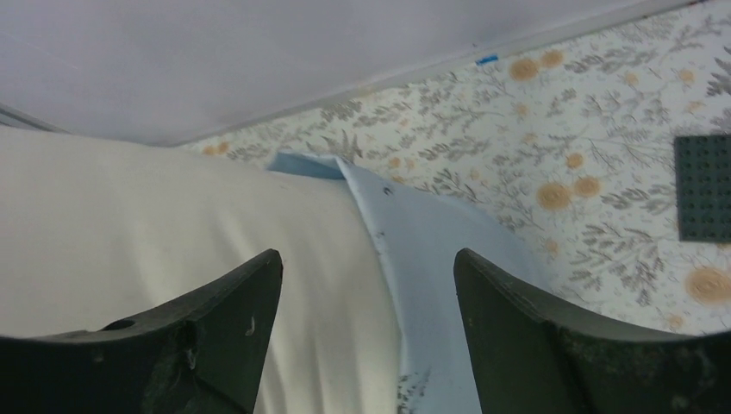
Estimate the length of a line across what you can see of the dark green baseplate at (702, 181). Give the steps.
Real span ≈ 12.4 cm
Edge pixels: (702, 136), (702, 241)
Span in the image = 241 − 136 = 105 px
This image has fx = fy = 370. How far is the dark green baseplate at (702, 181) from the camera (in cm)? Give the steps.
Distance from the camera = focal length × real span / span in the image = 370 × 12.4 / 105 = 43.7 cm
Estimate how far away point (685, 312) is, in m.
0.40
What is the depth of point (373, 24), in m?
0.54
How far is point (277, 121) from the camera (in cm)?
71.8
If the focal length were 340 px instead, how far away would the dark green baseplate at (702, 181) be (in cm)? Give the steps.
Distance from the camera = focal length × real span / span in the image = 340 × 12.4 / 105 = 40.2 cm
